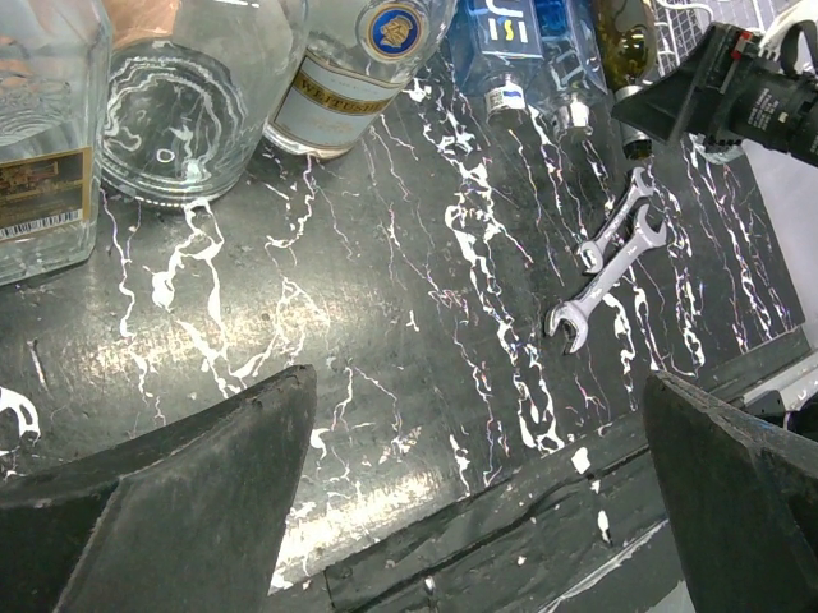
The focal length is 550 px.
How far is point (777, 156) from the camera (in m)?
0.766
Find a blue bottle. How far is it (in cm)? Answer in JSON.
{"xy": [497, 54], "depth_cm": 42.1}
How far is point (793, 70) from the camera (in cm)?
43.7
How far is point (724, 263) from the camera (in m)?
0.671
